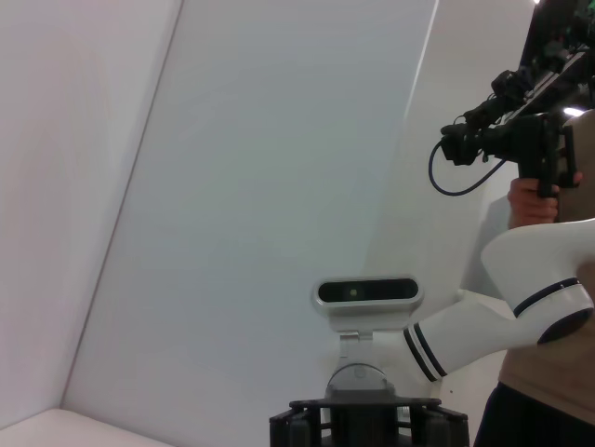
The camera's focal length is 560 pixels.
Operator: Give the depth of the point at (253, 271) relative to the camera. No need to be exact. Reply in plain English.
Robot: Close to 812 mm.
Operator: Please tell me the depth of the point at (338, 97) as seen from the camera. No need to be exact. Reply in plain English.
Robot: I'd say 830 mm.
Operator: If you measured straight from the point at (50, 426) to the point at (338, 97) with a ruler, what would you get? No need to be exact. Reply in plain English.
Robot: Approximately 602 mm.
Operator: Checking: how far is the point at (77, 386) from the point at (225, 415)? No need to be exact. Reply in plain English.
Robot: About 214 mm apart.
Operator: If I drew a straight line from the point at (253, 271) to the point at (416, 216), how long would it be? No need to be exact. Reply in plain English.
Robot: Approximately 877 mm.
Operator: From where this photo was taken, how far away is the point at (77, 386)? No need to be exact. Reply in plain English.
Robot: Roughly 806 mm.
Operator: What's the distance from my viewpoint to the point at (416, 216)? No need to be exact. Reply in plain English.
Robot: 1585 mm from the camera.
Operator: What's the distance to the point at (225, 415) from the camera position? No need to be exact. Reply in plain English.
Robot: 792 mm, roughly.
